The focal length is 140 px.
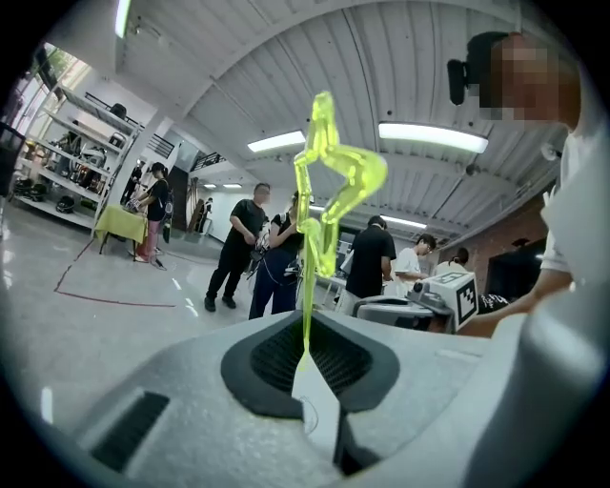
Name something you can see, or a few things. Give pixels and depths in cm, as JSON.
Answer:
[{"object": "yellow-green star stick", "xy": [328, 181], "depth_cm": 355.6}]

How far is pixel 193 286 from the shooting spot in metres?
1.820

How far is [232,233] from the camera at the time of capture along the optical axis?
163.5cm

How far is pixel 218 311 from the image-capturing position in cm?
155.1

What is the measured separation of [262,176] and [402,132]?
3994mm

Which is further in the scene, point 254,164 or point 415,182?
point 254,164

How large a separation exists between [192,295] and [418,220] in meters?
5.126

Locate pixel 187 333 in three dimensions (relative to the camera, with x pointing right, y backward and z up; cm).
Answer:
(-107.9, -96.8, -84.5)

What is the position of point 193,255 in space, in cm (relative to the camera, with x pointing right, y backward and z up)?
(-282.5, -310.0, -36.6)

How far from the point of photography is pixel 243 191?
4840mm

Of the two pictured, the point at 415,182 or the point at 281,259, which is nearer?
the point at 281,259

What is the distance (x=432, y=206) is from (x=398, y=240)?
6.349 feet

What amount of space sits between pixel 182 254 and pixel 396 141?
479.2cm

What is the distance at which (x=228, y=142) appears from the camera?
9.594 feet

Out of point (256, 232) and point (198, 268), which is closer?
point (256, 232)

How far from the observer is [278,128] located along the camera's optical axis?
2186 millimetres

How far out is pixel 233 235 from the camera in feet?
5.332

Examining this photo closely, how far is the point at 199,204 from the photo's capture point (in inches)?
182.90
